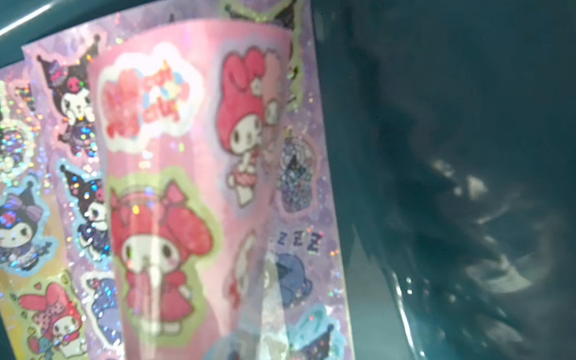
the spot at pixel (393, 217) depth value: 0.121 m
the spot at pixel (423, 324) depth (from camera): 0.128 m
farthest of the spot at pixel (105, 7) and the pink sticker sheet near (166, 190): The spot at pixel (105, 7)
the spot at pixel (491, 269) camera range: 0.106 m
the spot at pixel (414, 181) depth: 0.116 m
